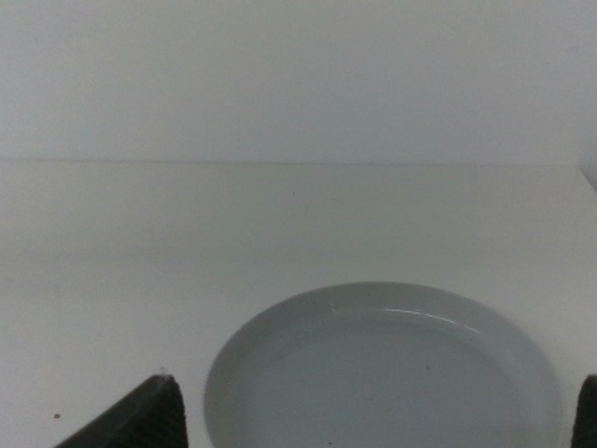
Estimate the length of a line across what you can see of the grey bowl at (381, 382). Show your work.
True span ≈ 18.7 cm
Edge pixels: (205, 395), (562, 395)
Span in pixels = 562 - 205 = 357 px
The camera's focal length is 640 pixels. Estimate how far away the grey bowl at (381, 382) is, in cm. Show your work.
Distance from the camera = focal length × true span / span in pixels = 640 × 18.7 / 357 = 33.5 cm
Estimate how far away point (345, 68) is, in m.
0.583
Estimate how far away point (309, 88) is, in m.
0.595
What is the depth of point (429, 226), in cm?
53.0
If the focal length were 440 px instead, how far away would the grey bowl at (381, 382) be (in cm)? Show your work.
Distance from the camera = focal length × true span / span in pixels = 440 × 18.7 / 357 = 23.0 cm
